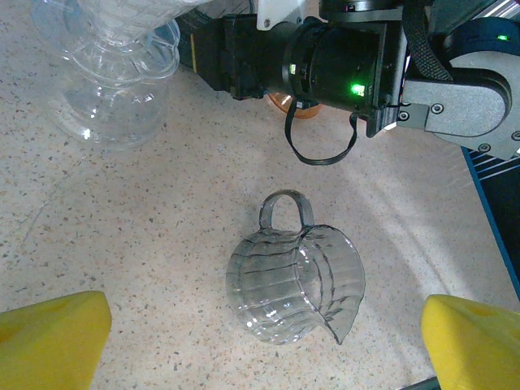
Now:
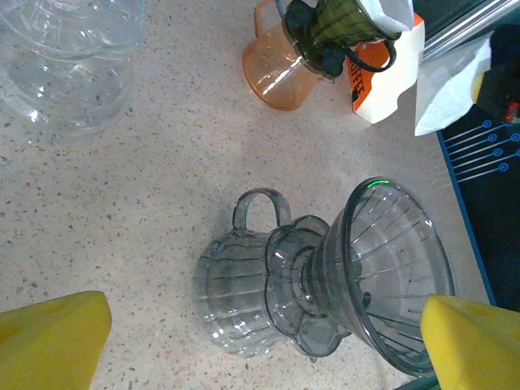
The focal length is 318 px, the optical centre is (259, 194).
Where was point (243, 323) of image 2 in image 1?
[274, 311]
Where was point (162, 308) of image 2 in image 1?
[199, 300]
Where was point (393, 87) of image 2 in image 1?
hidden
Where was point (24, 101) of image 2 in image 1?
[79, 122]
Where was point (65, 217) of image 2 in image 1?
[115, 220]
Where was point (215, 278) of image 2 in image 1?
[247, 272]
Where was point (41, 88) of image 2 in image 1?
[94, 110]
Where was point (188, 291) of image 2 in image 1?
[221, 285]
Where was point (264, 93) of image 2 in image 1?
[283, 103]
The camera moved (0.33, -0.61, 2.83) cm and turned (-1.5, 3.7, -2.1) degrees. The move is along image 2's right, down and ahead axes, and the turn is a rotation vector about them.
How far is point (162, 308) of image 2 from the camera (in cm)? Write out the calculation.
In image 1: (199, 300)
Lens distortion: small
Without the rotation = (199, 300) rotated by (1.5, -3.7, 2.1) degrees = (174, 290)
Shift in y = 290 - 308 = -18 px
Pixels from centre = 290 - 194 = 96 px
Depth = (focal length · move down - pixels from centre · move ahead) / shift = (318 · (-0.61) - 96 · 2.83) / (-18) = (-193.98 - 271.68) / (-18) = -465.66 / (-18) = 25.9 cm
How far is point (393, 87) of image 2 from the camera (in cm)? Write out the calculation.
In image 1: hidden, so can't triangulate
Depth by eye ≈ 50.0 cm
